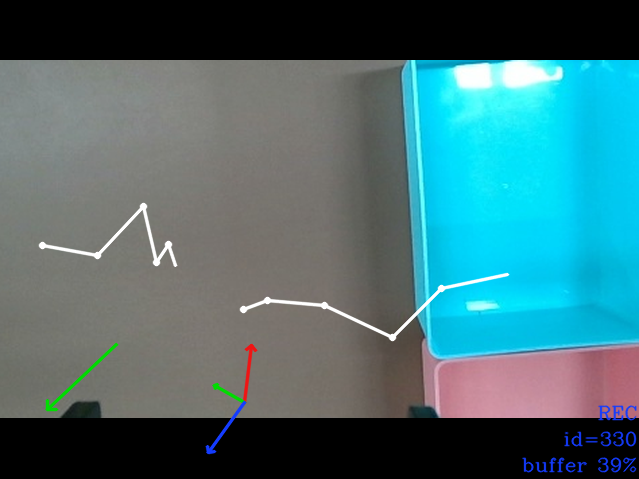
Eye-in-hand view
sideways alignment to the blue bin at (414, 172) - 5.6 in to the right.
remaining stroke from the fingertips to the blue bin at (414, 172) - 15.5 in.
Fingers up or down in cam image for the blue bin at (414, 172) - Up.
